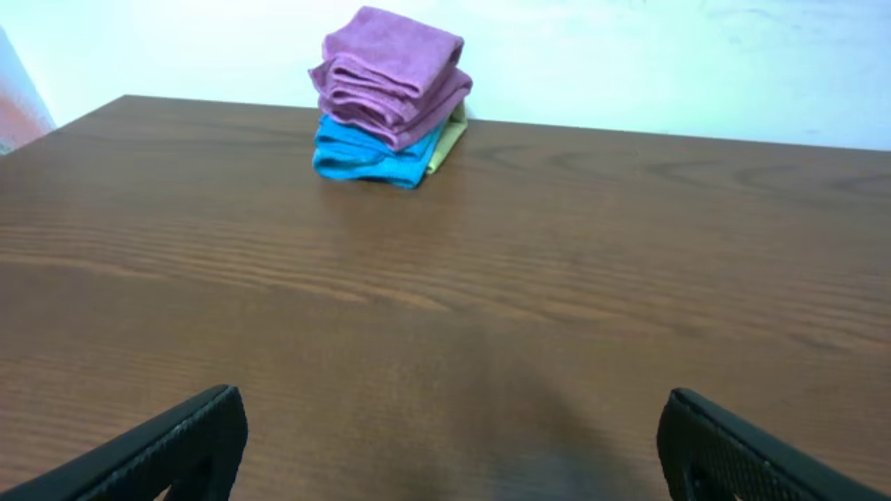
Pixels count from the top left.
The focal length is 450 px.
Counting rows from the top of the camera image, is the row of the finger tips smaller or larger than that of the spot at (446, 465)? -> The row number is smaller for the finger tips.
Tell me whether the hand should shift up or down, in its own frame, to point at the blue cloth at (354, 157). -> Move the gripper down.
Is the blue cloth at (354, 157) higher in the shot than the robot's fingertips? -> Yes.
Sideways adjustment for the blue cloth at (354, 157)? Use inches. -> It comes to 3.7 in left.
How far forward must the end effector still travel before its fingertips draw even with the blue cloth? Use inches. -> Still 14.8 in.
